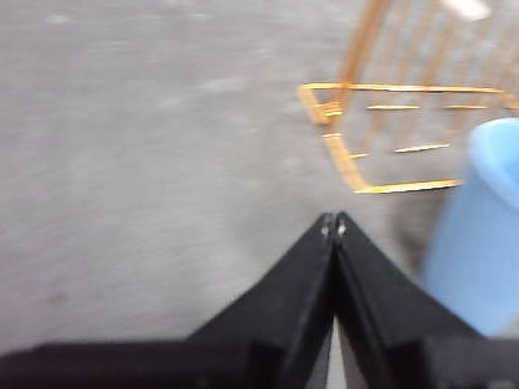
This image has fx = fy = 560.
left/right + up/down from the tool axis to the ribbed blue cup seen at x=479, y=252
(Unit: centimetres) Format: JSON Use signs: + is right and up.
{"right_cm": 7.6, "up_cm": -9.8}
What's the approach-axis offset to the ribbed blue cup seen at x=479, y=252 from the fingertips in centimetres? Format: JSON
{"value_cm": 13.7}
